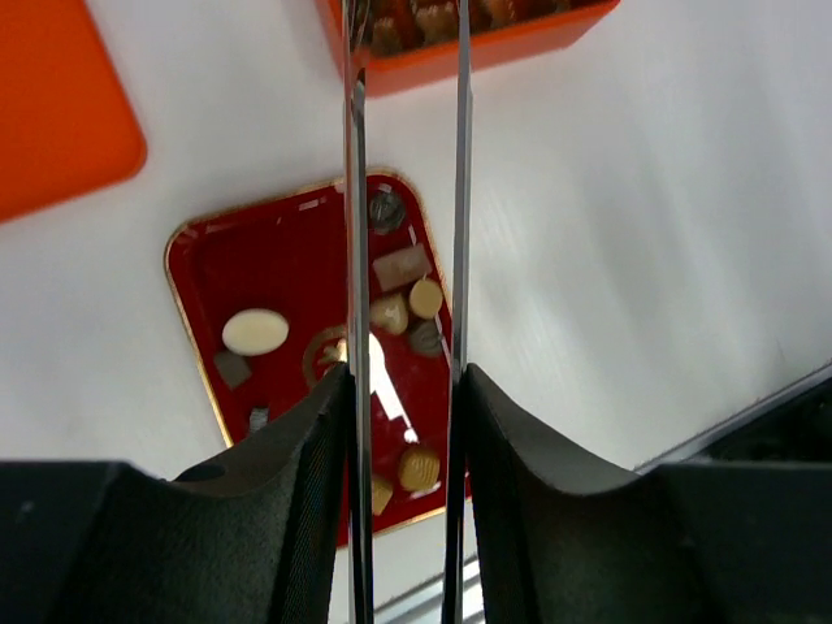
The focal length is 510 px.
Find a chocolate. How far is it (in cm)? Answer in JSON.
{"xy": [388, 213], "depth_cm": 33.8}
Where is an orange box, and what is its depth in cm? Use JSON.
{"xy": [414, 68], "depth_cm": 30.2}
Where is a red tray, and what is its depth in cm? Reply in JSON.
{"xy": [273, 254], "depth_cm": 33.9}
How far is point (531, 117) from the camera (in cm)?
36.3
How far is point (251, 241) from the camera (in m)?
0.336
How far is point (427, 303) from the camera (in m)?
0.345
